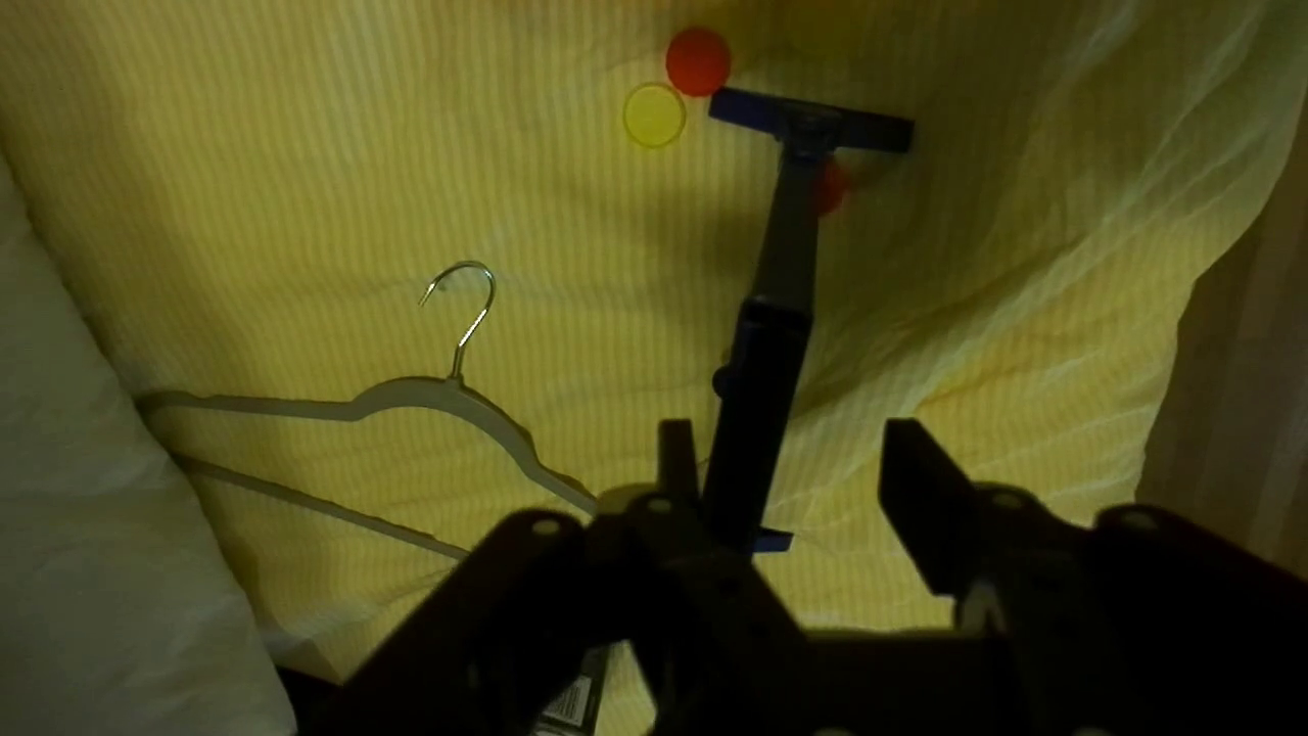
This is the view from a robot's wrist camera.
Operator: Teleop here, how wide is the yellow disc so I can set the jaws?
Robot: 33 mm
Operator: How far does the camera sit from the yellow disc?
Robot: 380 mm
